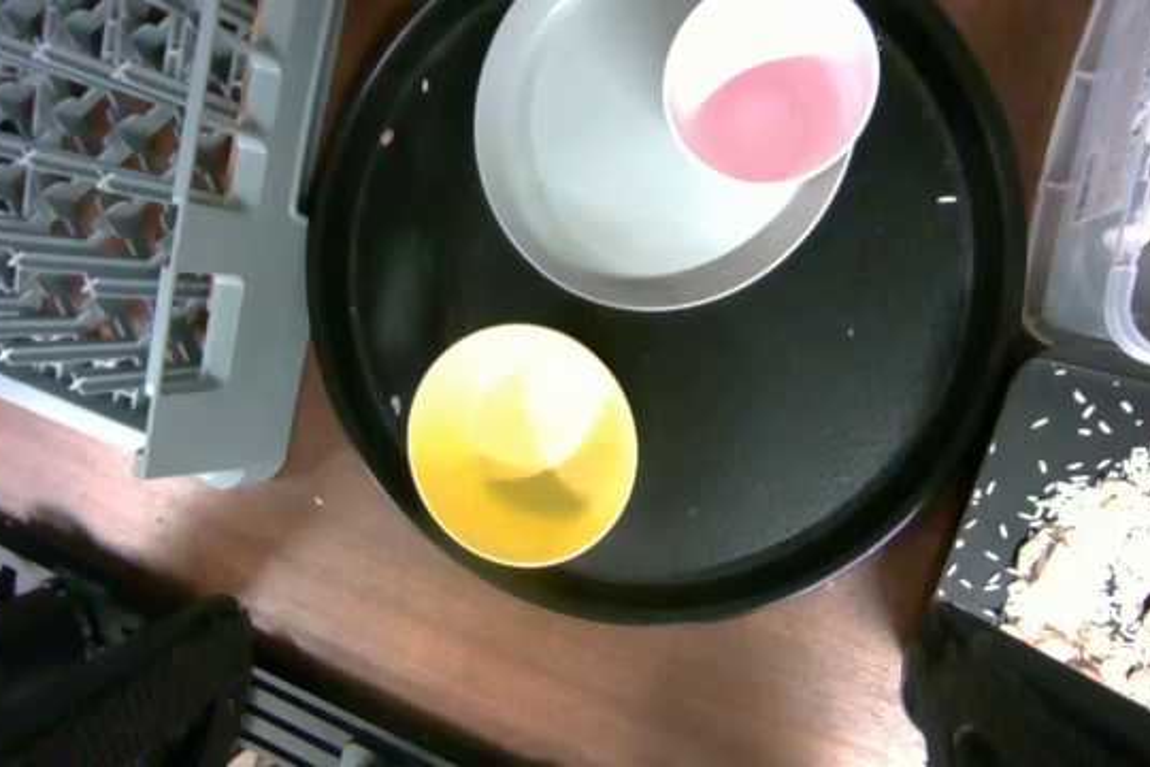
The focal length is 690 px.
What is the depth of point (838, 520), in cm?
34.8
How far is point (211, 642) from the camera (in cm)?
8.5
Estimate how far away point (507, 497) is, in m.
0.383
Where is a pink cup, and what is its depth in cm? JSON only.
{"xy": [774, 60], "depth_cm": 26.2}
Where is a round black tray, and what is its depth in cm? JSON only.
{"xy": [810, 386], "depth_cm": 34.7}
